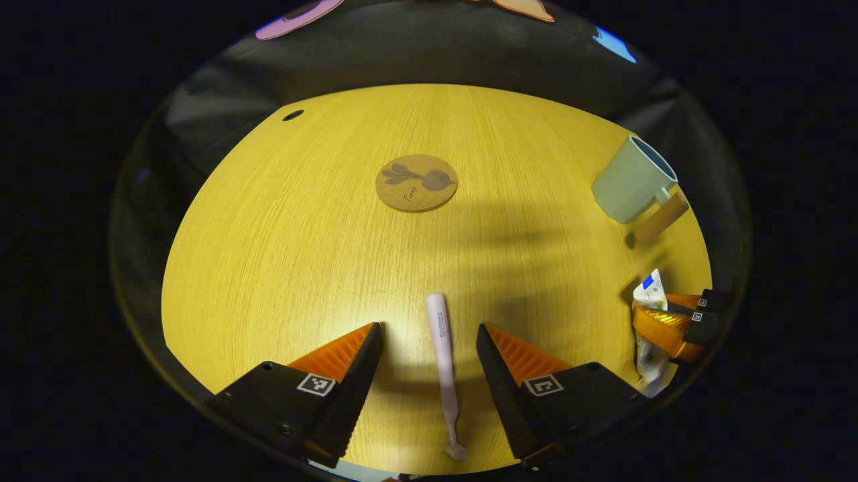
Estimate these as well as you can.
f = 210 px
* **width (the round cork coaster at pixel <416, 182>):** 8.6 cm
* **3D dist the pale pink toothbrush at pixel <443, 348> to the round cork coaster at pixel <416, 182>:** 17.5 cm
* **depth to the wooden desktop at pixel <281, 254>:** 18.0 cm
* **shallower of the pale pink toothbrush at pixel <443, 348> and the round cork coaster at pixel <416, 182>:** The pale pink toothbrush
